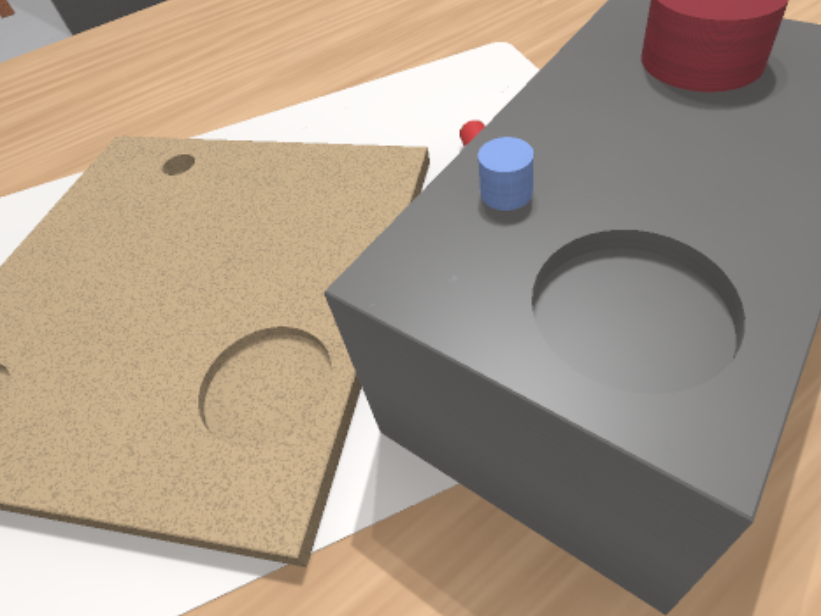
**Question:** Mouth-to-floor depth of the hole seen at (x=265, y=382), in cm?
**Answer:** 0.5

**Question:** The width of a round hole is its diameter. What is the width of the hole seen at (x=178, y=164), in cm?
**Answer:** 1.7

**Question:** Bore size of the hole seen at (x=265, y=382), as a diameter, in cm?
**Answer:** 4.8

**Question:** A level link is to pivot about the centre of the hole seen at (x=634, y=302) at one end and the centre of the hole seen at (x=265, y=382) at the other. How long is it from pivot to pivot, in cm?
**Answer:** 11.7

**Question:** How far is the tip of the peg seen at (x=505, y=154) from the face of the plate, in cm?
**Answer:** 1.3

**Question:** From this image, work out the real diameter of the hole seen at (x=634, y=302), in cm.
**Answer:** 4.6

